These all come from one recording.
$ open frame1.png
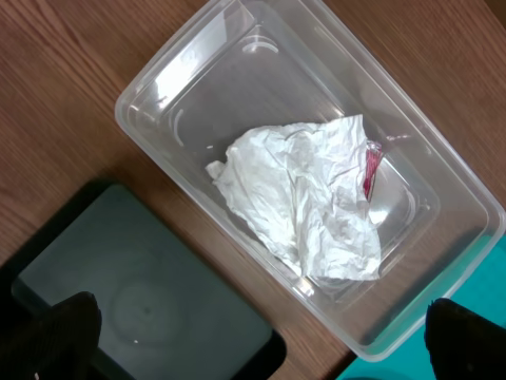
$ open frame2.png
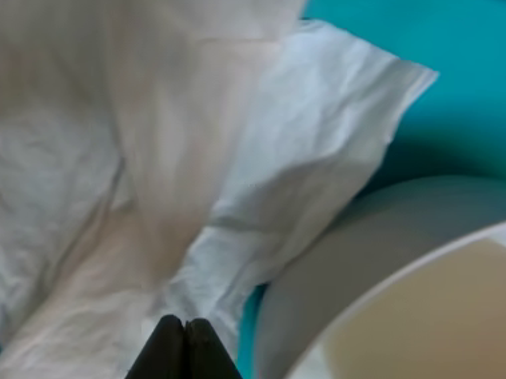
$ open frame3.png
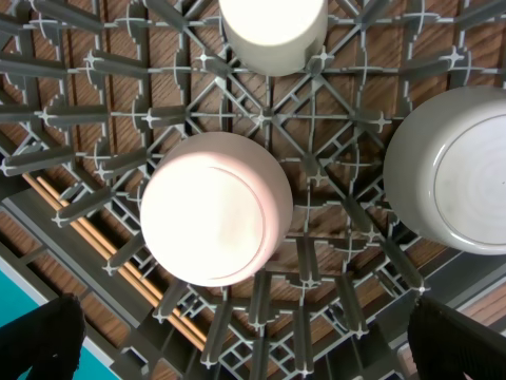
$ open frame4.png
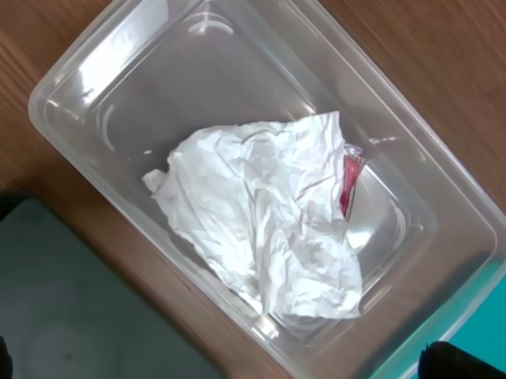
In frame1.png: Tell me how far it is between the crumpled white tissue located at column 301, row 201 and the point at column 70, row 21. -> Approximately 301 mm.
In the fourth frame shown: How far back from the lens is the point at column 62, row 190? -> I'd estimate 357 mm.
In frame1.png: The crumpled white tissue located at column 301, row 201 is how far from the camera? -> It's roughly 331 mm from the lens.
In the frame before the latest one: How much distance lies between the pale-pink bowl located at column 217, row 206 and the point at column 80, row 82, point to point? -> The distance is about 195 mm.
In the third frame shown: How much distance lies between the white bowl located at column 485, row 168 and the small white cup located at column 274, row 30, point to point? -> I'd say 151 mm.
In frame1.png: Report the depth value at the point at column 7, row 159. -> It's roughly 362 mm from the lens.
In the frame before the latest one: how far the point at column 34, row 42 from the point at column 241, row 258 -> approx 276 mm
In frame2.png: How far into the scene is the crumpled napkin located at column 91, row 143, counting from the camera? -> 115 mm.
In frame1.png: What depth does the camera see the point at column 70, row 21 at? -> Maybe 358 mm.
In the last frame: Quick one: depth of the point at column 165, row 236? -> About 342 mm from the camera.
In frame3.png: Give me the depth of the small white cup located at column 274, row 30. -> Close to 183 mm.
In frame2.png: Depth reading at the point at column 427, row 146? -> Estimated at 139 mm.
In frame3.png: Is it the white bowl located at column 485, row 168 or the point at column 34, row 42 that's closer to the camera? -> That's the white bowl located at column 485, row 168.
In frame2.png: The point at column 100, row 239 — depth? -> I'd say 122 mm.
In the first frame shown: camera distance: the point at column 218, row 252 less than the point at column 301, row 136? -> nope
